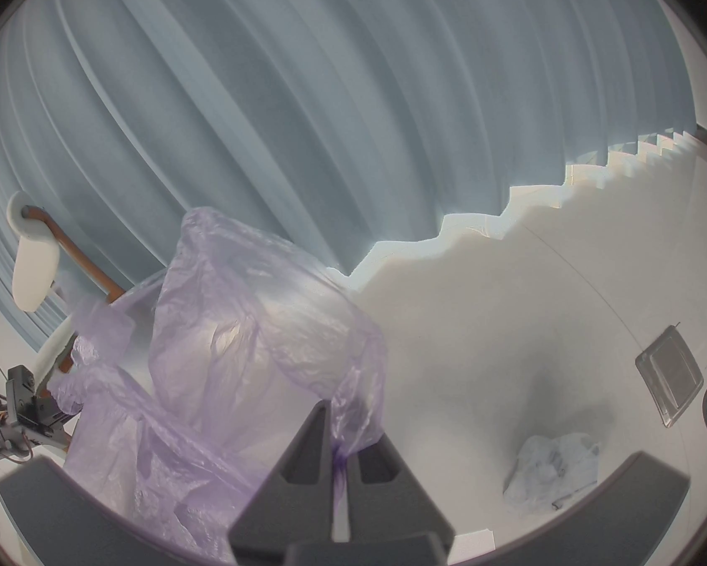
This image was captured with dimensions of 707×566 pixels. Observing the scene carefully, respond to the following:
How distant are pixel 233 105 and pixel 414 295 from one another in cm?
48.7

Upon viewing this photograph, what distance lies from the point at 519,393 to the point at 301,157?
0.52 metres

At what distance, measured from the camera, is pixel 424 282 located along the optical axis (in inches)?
17.51

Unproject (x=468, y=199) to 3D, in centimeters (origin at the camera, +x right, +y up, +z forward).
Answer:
(26.3, 19.0, 44.5)

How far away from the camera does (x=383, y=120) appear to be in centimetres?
31.7

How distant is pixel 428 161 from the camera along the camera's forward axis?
40.1cm

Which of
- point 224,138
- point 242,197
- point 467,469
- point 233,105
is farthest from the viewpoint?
point 242,197

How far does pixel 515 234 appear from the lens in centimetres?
40.8

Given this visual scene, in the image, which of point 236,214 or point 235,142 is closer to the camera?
point 235,142

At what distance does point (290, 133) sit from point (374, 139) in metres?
0.16

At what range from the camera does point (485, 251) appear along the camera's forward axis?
1.377ft

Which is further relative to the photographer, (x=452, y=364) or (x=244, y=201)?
(x=244, y=201)

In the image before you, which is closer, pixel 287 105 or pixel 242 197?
pixel 287 105

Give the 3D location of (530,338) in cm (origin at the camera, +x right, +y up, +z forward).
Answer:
(26.6, -8.0, 26.6)

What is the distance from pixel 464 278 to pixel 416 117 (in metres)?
0.32

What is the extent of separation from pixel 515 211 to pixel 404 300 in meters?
0.36

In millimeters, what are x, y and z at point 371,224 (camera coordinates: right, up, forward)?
(46, 147, 532)

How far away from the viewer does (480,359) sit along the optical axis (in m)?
0.28

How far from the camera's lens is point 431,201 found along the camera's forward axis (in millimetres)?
441

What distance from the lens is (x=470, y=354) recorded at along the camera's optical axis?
299 millimetres

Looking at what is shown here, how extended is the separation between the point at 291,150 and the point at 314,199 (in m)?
0.10

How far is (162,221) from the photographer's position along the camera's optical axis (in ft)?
1.35

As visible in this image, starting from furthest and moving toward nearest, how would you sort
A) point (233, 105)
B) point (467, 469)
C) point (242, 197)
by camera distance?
point (242, 197), point (233, 105), point (467, 469)
